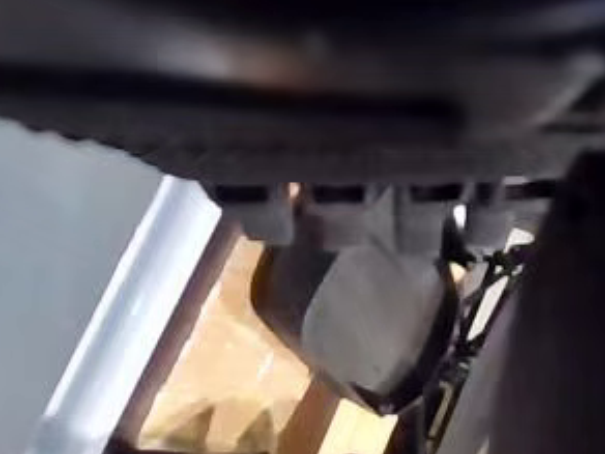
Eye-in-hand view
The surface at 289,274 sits 34.0 cm from the camera.
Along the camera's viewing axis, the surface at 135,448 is 32.0 cm out.
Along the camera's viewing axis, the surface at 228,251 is 30.9 cm out.
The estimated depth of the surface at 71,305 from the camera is 30.0 cm.
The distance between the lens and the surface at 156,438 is 33.1 cm.
